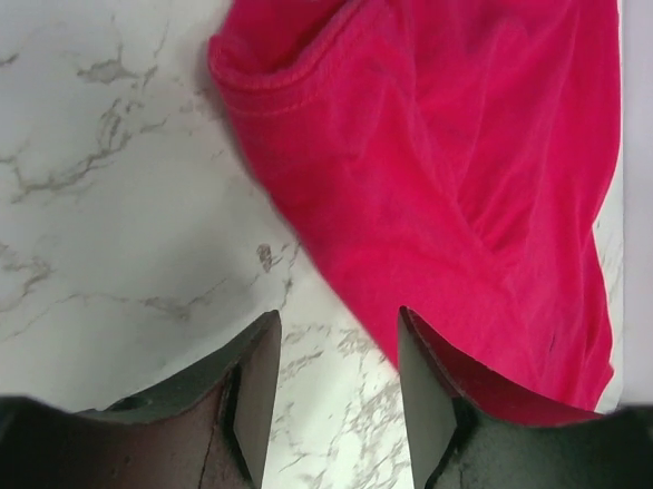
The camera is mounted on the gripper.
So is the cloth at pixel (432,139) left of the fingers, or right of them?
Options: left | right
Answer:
right
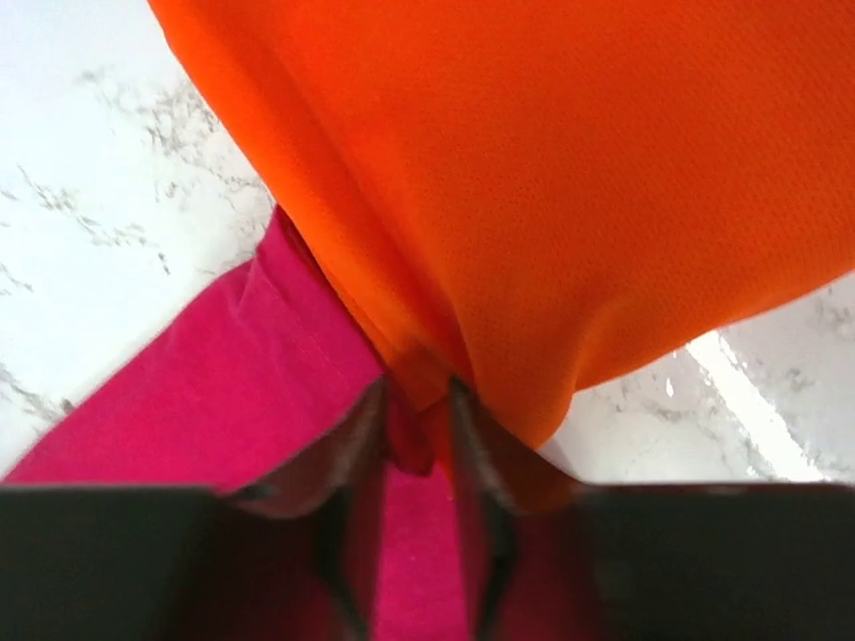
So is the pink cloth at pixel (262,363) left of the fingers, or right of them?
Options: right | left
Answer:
left
